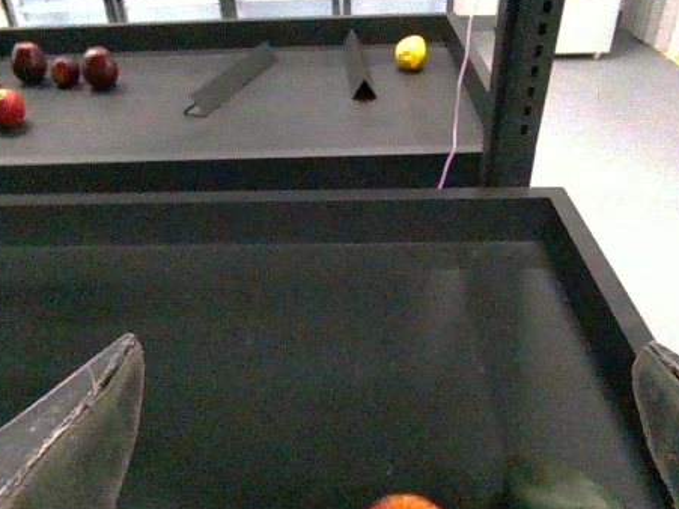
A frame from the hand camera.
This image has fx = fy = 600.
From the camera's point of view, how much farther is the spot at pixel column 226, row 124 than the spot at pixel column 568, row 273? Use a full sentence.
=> The depth gap between the spot at pixel column 568, row 273 and the farther spot at pixel column 226, row 124 is 40.3 cm.
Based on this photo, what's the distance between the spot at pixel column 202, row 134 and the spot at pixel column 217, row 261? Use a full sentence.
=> Measured in 3D, the distance from the spot at pixel column 202, row 134 to the spot at pixel column 217, row 261 is 38.4 cm.
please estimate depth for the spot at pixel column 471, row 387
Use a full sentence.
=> The spot at pixel column 471, row 387 appears at a camera distance of 60.4 cm.
